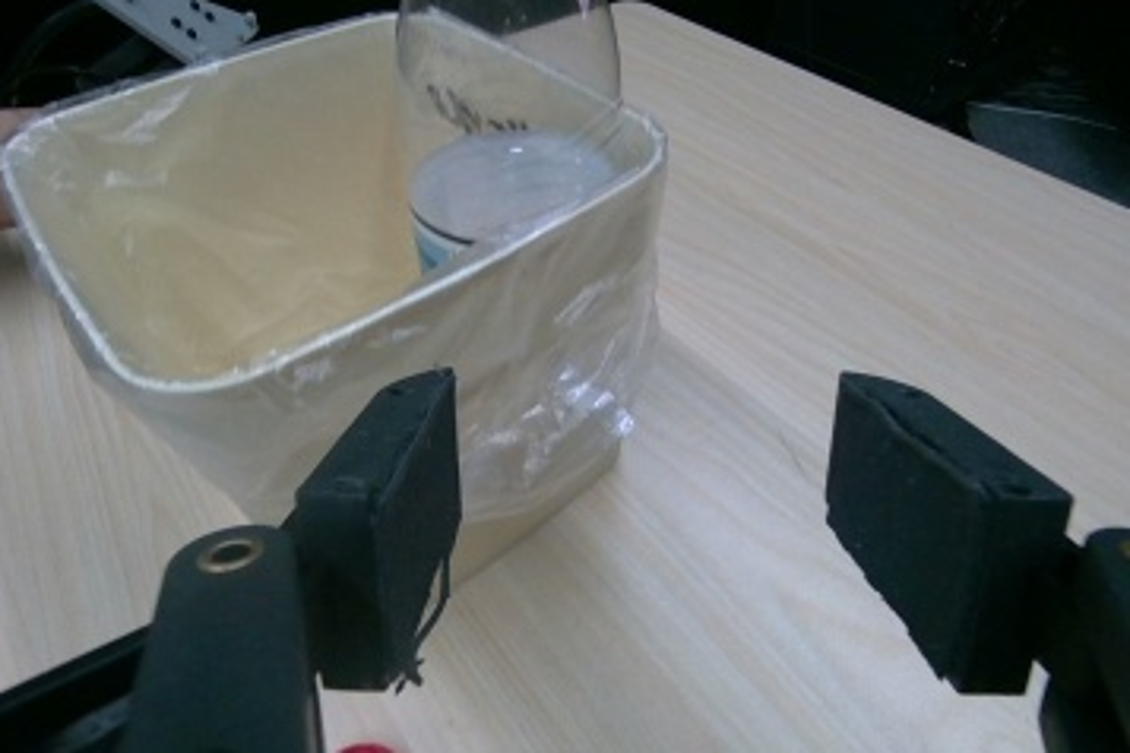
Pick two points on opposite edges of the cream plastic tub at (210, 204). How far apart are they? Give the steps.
Real span ≈ 18.8 cm
Opposite edges: (8, 183), (646, 355)
Span in the image = sqrt((646 - 8)^2 + (355 - 183)^2) = 661 px
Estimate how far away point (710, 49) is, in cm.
57.8
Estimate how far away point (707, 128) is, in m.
0.491
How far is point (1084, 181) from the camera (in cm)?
157.1
